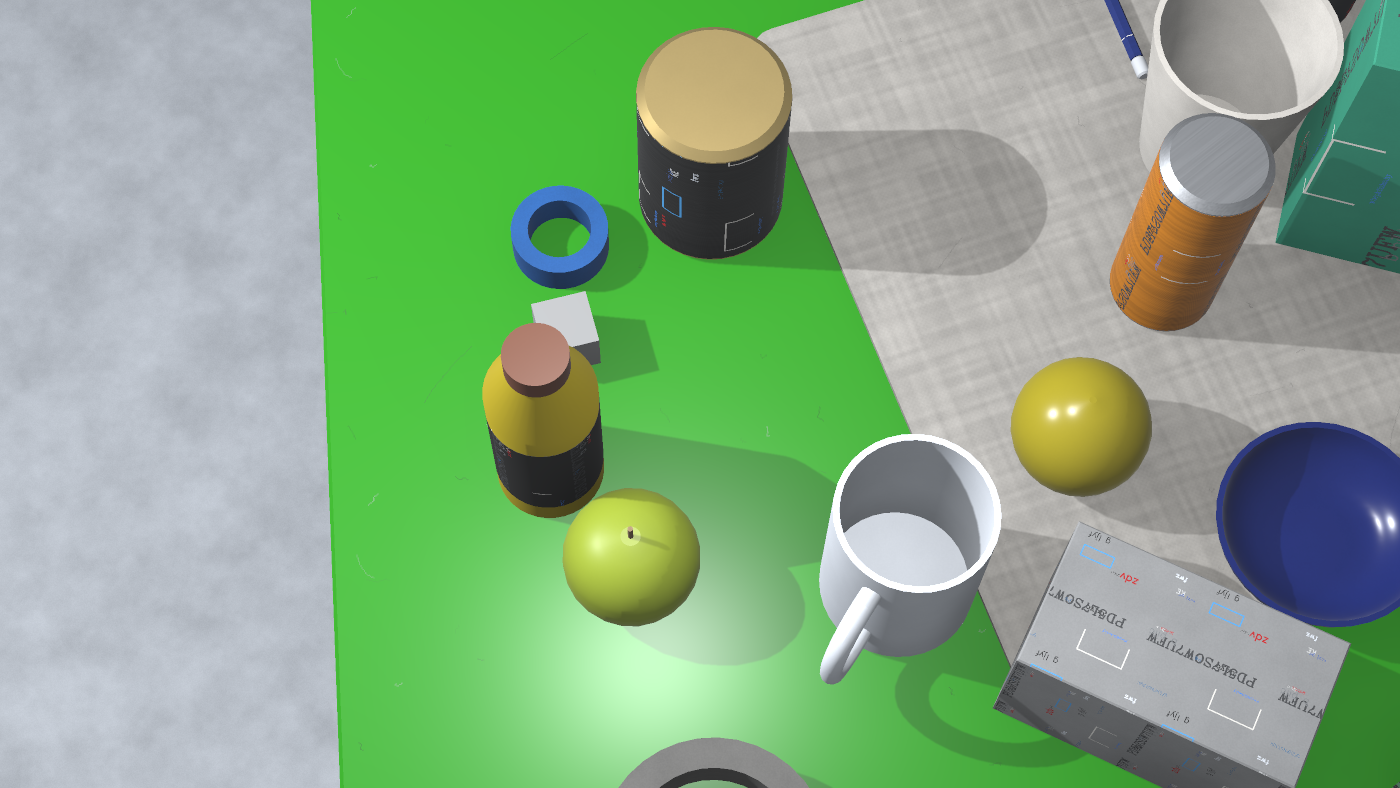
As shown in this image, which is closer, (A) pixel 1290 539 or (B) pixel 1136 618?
(B) pixel 1136 618

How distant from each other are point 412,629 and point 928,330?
0.30 m

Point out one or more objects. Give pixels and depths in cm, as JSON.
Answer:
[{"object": "can", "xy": [1191, 220], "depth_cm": 102.7}, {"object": "mug", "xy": [905, 538], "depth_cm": 108.9}]

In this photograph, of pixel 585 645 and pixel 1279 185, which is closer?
pixel 585 645

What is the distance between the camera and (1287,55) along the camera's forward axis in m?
1.13

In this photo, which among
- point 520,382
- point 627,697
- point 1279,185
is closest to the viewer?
point 520,382

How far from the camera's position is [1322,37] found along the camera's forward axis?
3.594 ft

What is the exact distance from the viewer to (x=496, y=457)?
105.9 cm

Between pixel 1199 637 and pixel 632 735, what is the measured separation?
265mm

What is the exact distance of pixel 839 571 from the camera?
1012mm

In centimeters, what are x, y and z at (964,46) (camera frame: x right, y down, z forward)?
(14.1, -18.5, 120.0)

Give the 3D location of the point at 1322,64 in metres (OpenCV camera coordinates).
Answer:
(0.302, -0.160, 1.095)

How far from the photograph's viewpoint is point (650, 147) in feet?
3.52

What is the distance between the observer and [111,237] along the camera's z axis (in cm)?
201.8

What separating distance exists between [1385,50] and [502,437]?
0.43 meters

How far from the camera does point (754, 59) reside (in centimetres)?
107.2

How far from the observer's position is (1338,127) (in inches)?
41.22

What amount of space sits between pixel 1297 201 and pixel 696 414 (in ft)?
1.03
